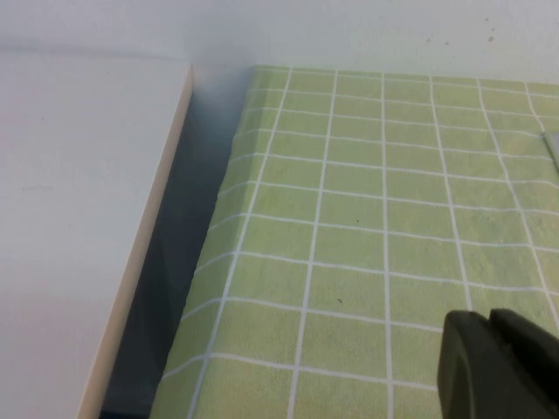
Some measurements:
How far off is pixel 535,109 from whoever took this picture?
a: 471 centimetres
b: 107 centimetres
c: 51 centimetres
d: 225 centimetres

c

does pixel 242,157 exceed 80 centimetres in distance from the camera
a: No
b: Yes

a

What distance is pixel 51,324 from the camera at?
a: 43 centimetres
b: 30 centimetres

b

What's the 3D distance pixel 152,45 to pixel 242,157?
a: 36 centimetres
b: 21 centimetres
c: 8 centimetres
d: 13 centimetres

b

